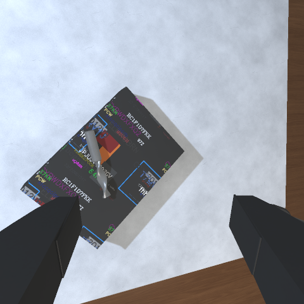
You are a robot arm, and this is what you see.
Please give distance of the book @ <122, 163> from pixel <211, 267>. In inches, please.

45.8

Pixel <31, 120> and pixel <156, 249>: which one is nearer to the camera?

pixel <31, 120>

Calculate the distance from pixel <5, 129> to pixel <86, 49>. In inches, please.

5.6

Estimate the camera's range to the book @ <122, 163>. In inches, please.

12.5

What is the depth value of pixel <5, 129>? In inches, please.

11.8

